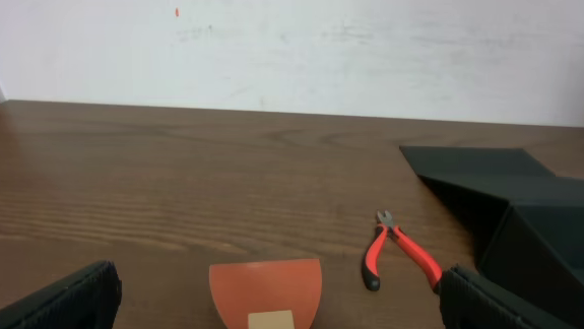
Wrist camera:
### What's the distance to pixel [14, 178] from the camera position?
40.7 centimeters

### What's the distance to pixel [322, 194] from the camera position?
40.8 centimeters

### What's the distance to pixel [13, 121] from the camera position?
54.3 centimeters

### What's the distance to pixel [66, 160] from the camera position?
44.6 centimeters

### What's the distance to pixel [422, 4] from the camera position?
50.9 centimeters

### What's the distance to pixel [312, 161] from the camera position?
47.0 centimeters

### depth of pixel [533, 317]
6.6 centimeters

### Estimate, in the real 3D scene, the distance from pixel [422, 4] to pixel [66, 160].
57.0 centimeters

